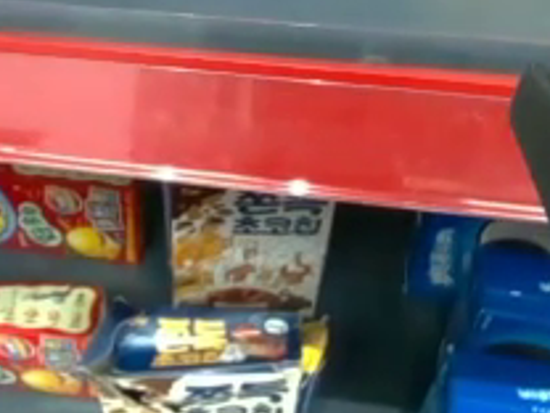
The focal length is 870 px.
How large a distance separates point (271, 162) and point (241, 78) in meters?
0.03

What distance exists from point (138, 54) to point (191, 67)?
15 millimetres

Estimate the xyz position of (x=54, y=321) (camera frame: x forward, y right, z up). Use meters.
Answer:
(0.520, -0.137, -0.071)

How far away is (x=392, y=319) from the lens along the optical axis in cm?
64.1

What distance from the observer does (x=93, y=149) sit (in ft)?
0.82

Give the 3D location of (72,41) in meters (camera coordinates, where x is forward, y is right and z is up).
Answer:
(0.239, -0.058, 0.047)

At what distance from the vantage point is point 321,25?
244 millimetres

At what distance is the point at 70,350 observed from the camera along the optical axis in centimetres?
53.1

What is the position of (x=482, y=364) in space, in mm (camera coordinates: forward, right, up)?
(495, 105, -83)

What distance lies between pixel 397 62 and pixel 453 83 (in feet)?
0.05

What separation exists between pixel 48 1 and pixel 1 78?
0.088 feet

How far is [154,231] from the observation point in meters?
0.65

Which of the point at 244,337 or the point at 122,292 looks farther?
the point at 122,292

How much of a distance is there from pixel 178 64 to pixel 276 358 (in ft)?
0.80

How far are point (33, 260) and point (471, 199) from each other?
1.467 feet

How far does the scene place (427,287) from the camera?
644 millimetres

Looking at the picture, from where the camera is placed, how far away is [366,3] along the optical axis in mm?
251

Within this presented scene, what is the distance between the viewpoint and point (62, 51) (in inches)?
9.41

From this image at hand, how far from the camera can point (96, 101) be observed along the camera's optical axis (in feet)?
0.80
